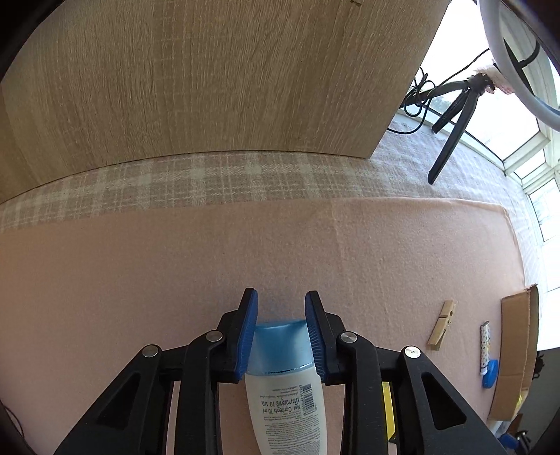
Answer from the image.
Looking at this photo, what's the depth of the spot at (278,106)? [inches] Maybe 5.7 inches.
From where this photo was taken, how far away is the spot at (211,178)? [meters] Estimated at 0.163 meters.
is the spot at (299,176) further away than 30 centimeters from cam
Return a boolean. false
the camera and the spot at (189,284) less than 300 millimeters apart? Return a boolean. true
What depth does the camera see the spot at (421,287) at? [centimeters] Around 17.6 centimeters.
